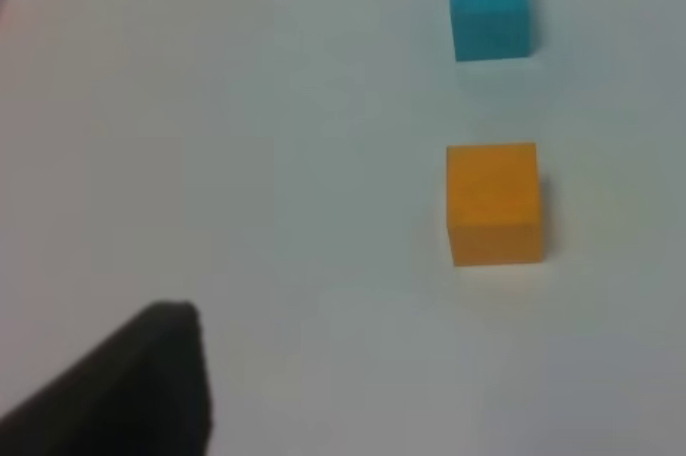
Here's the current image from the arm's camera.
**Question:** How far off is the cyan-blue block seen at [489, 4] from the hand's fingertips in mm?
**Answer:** around 326 millimetres

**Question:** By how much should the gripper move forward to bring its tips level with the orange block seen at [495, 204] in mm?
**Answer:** around 223 millimetres

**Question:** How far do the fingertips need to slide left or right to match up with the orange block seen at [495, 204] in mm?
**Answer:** right by 14 millimetres

